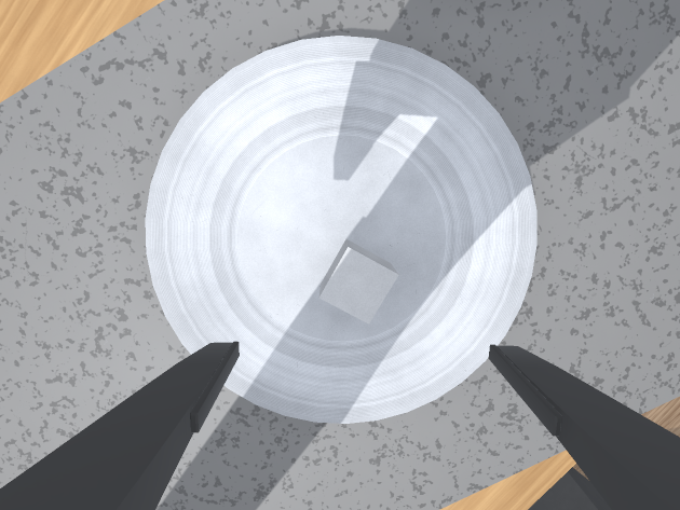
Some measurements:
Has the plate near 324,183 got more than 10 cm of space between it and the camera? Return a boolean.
true
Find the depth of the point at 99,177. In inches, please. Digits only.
8.9
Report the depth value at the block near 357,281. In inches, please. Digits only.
8.2
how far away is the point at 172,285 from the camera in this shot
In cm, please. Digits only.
22.0
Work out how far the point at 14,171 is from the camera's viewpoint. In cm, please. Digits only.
22.4
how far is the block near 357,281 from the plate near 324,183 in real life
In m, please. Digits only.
0.062
